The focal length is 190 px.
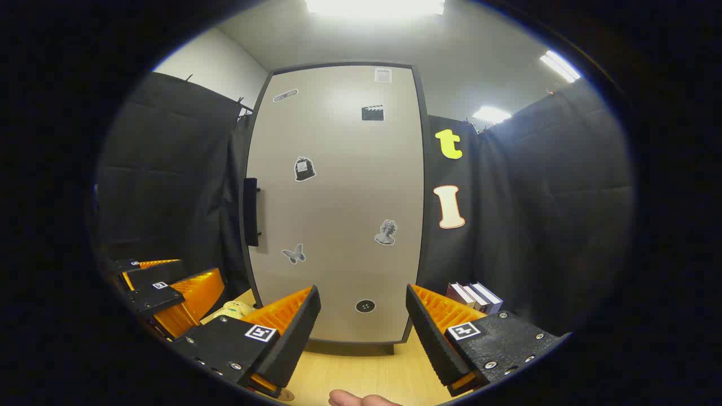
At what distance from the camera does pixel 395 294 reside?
0.332 m

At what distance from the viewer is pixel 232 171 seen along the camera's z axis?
3.004ft

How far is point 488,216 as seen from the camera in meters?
0.808

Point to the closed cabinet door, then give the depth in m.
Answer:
(338, 203), 0.321 m

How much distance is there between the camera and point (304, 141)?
315 millimetres

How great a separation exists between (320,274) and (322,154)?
26.7 cm

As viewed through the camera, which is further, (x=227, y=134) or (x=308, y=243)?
(x=227, y=134)

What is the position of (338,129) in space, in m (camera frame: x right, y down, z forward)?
(-0.045, -0.167, 0.310)

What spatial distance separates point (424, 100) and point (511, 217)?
2.651 feet

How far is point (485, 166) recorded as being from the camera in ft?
2.828

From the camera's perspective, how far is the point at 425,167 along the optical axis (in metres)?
0.303

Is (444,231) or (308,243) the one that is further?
(444,231)

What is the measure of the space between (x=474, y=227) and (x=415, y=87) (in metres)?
0.896

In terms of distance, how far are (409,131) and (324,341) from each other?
0.615 meters

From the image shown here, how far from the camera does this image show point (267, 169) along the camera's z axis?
323 millimetres

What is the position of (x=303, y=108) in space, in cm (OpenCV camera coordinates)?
(-12.2, -23.4, 31.0)

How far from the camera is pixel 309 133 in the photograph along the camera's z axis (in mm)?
313
